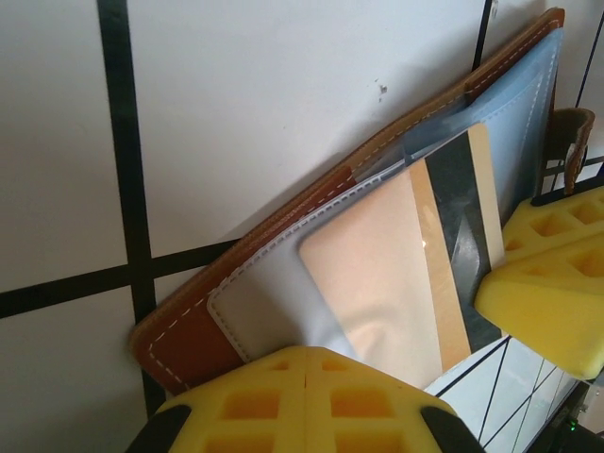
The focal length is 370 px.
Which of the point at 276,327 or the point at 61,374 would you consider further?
the point at 276,327

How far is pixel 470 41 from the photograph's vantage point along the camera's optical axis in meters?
0.104

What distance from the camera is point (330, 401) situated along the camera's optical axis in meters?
0.067

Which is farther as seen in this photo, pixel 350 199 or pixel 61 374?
pixel 350 199

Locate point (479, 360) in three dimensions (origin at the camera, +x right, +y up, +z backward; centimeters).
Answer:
(9.6, -7.0, -19.7)

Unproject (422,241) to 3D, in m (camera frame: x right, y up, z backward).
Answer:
(0.032, -0.003, -0.097)

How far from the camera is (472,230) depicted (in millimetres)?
104

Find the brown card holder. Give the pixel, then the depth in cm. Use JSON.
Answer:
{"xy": [283, 226], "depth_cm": 7.8}

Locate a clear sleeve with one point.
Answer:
(274, 293)

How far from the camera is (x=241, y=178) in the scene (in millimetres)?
71

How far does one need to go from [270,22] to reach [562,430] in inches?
21.58

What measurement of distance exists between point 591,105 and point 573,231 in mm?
114

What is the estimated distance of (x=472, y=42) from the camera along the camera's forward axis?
10.5cm

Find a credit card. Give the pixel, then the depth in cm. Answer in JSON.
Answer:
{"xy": [405, 275], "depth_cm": 9.9}

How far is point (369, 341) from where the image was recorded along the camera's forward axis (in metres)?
0.101

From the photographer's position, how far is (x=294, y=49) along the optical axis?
2.75 inches

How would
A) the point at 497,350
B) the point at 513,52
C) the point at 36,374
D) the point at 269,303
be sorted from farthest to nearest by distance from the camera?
the point at 497,350 → the point at 513,52 → the point at 269,303 → the point at 36,374

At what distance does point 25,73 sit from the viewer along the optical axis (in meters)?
0.047

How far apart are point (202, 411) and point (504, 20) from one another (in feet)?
0.433
